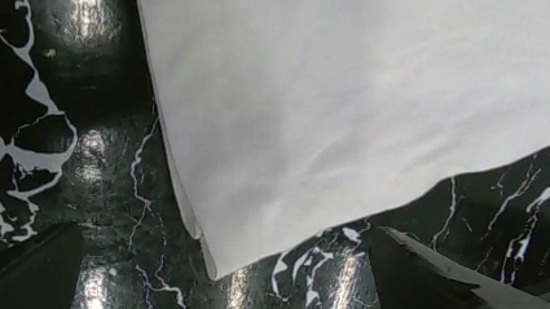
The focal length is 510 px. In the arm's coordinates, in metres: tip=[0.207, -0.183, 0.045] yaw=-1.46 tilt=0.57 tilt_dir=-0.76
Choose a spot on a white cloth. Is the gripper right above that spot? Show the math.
White cloth: at (373, 30)
Going straight down, the gripper lands at: (179, 182)
Offset right in the picture ≈ 0.074 m
Offset up in the picture ≈ 0.048 m
Picture right, in the arm's axes = (cos(yaw), sin(yaw)) = (cos(-1.46), sin(-1.46)) = (0.111, -0.994)
Picture up, in the arm's axes = (-sin(yaw), cos(yaw)) = (0.994, 0.111)
Move = offset right · picture right + offset up · picture up = 0.074 · (0.111, -0.994) + 0.048 · (0.994, 0.111) = (0.056, -0.068) m
Goal = tip + move = (0.207, -0.183) + (0.056, -0.068) = (0.263, -0.251) m
Distance to move = √(0.056² + (-0.068)²) = 0.088 m
Lined up (within 0.02 m)? 0.088 ≥ 0.02, so no
